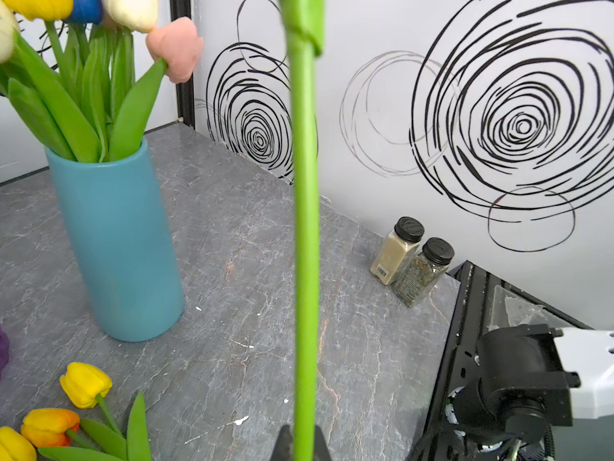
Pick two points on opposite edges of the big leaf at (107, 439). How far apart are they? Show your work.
True size: about 5.9 cm
Edge pixels: (81, 419), (126, 455)
Size in pixels = sqrt((126 - 81)^2 + (455 - 419)^2) = 58 px
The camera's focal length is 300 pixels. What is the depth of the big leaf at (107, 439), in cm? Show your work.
Depth = focal length * true size / size in pixels = 300 * 5.9 / 58 = 30.5 cm
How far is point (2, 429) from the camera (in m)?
0.264
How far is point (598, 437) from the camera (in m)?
0.407
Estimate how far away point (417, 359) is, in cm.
43.2
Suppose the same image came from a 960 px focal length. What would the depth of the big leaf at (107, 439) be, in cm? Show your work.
Depth = focal length * true size / size in pixels = 960 * 5.9 / 58 = 97.7 cm
